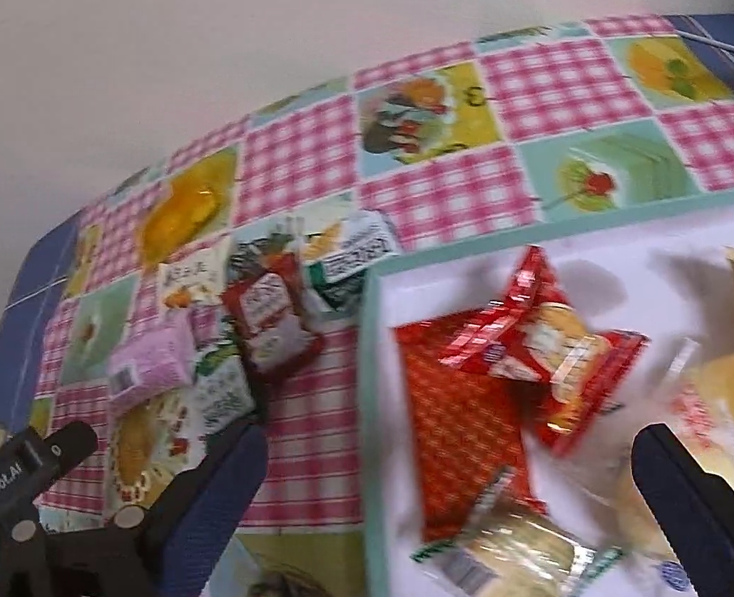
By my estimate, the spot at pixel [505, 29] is 379 millimetres from the camera.
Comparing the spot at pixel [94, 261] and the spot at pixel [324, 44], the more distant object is the spot at pixel [94, 261].
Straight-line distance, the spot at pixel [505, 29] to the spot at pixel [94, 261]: 556 millimetres.
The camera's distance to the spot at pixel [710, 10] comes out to 310 millimetres.
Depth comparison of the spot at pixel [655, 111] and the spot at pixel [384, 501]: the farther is the spot at pixel [655, 111].
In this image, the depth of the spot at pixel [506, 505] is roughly 165 millimetres.
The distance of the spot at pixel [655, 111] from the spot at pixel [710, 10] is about 250 millimetres.
